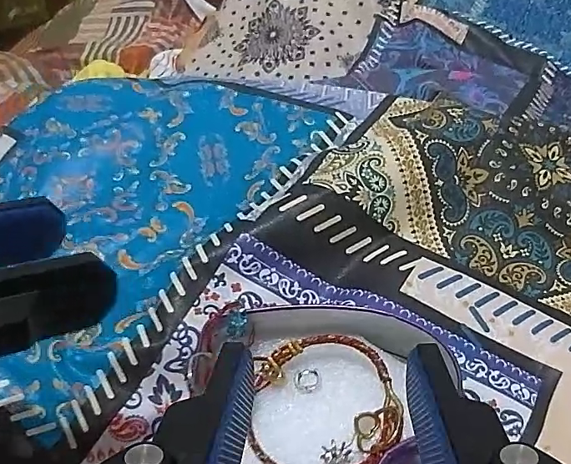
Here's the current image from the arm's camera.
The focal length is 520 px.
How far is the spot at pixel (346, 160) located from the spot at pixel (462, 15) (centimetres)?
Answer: 41.1 centimetres
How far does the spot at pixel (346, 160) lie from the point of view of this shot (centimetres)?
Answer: 26.9 centimetres
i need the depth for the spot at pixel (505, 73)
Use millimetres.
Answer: 457 millimetres
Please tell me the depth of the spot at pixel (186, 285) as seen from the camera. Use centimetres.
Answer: 24.0 centimetres
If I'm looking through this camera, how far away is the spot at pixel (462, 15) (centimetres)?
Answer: 56.2 centimetres
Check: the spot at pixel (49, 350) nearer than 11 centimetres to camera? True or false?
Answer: false
